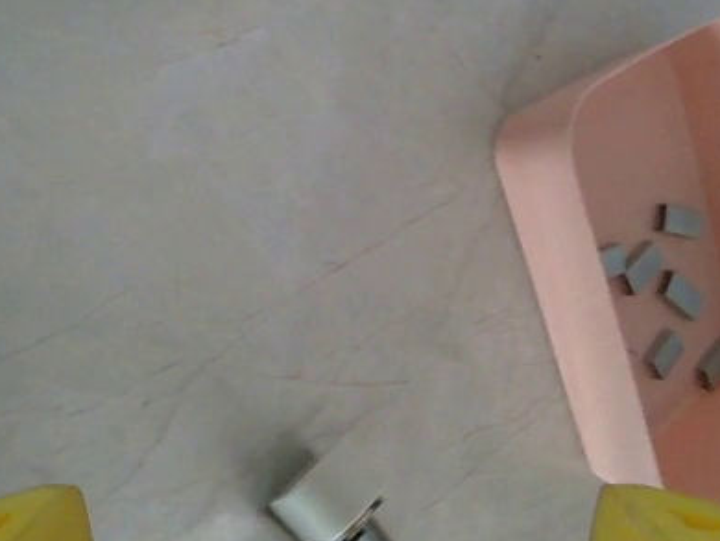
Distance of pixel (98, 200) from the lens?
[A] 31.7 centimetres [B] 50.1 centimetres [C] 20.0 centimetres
[C]
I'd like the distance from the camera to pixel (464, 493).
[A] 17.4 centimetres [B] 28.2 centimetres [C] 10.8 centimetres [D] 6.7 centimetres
[B]
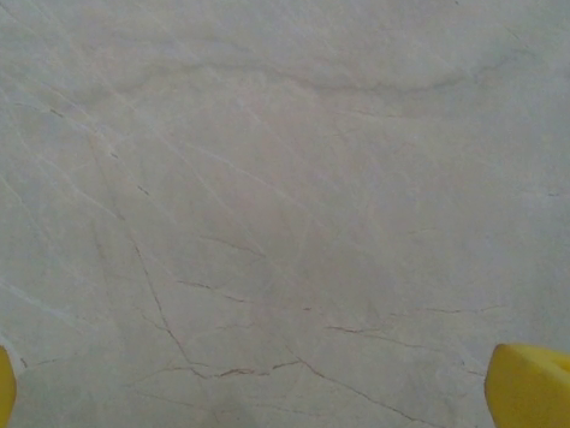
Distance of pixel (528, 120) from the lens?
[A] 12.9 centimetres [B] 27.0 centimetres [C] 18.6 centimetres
[B]
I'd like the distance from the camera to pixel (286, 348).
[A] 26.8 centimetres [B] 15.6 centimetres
[B]
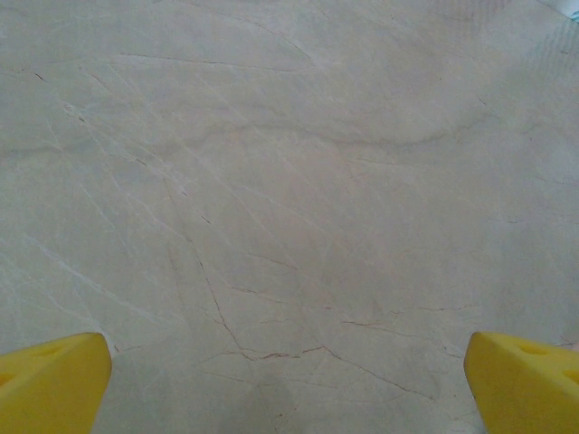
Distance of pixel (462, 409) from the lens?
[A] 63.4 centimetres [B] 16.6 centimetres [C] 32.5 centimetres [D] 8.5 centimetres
[B]
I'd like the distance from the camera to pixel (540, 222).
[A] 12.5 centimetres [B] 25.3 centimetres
[B]
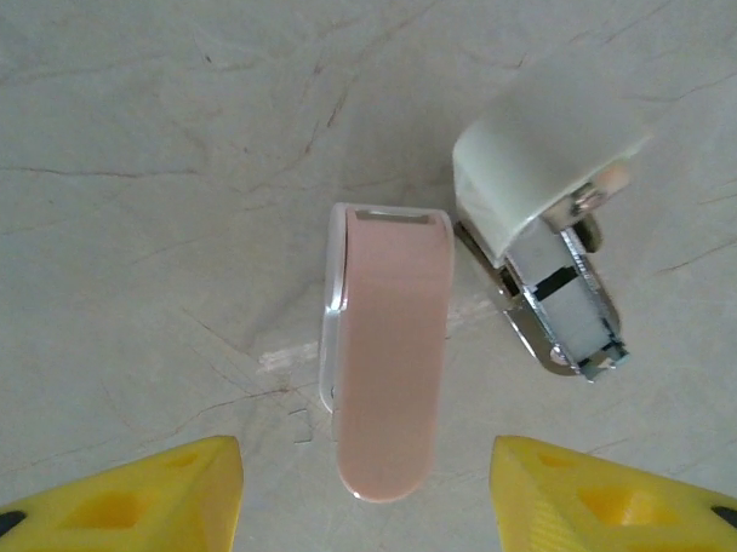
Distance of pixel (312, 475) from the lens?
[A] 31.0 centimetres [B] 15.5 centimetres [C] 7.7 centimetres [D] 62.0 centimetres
[B]
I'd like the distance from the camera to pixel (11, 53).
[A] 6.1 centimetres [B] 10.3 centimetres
[B]
